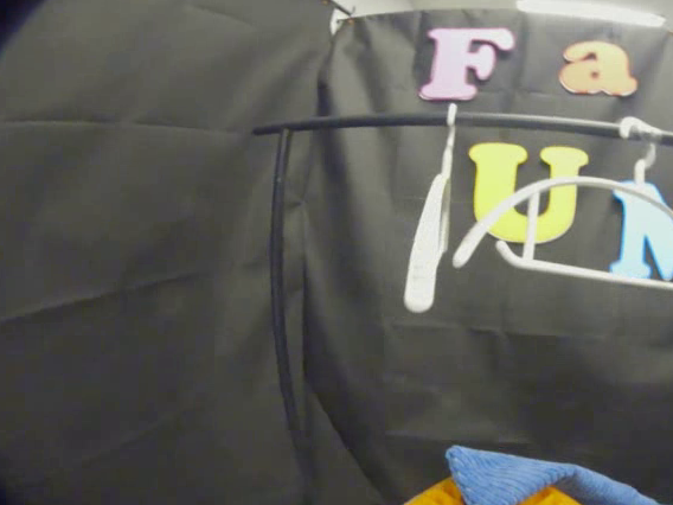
What distance separates the spot at pixel column 235, row 172 from the spot at pixel column 584, row 72 (inches)? Format: JSON Answer: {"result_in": 43.3}
19 in — is the spot at pixel column 438, row 13 closer than that to the camera? Format: JSON Answer: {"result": false}
Which is closest to the camera between the spot at pixel column 260, row 480 and the spot at pixel column 622, row 307? Format: JSON Answer: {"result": "spot at pixel column 622, row 307"}
ok so the spot at pixel column 594, row 388 and the spot at pixel column 235, row 172, which one is further away from the camera in this shot
Format: JSON Answer: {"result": "spot at pixel column 235, row 172"}
Give me the depth of the spot at pixel column 493, row 406. [inches] Format: JSON Answer: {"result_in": 34.6}
